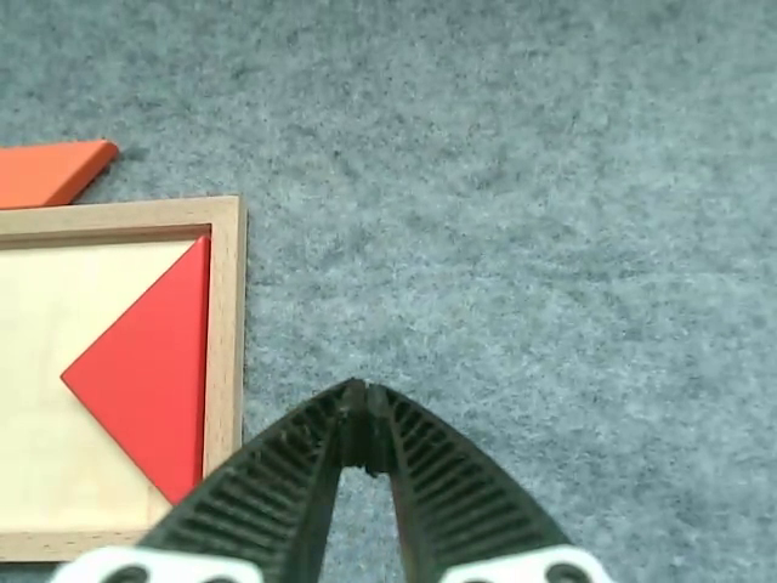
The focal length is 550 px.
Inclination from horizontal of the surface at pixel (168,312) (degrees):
1
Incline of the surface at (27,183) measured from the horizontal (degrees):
1
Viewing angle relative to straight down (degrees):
14
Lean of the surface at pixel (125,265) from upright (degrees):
89
